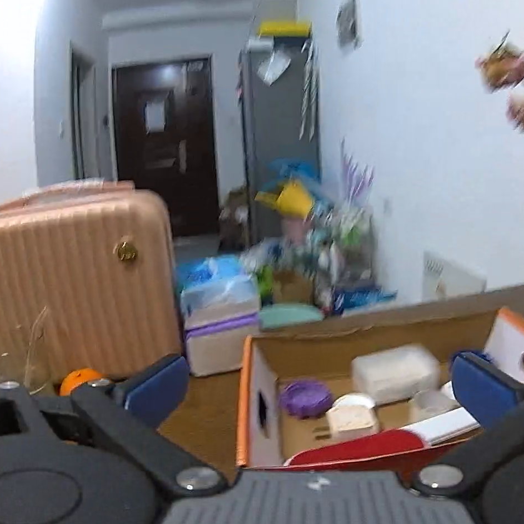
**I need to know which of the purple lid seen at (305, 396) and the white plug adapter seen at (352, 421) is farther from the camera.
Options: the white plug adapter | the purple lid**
the purple lid

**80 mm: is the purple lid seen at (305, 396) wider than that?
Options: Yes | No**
No

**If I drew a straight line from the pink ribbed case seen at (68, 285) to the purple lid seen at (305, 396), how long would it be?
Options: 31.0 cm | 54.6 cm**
31.0 cm

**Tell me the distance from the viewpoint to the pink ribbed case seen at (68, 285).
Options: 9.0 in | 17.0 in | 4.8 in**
17.0 in

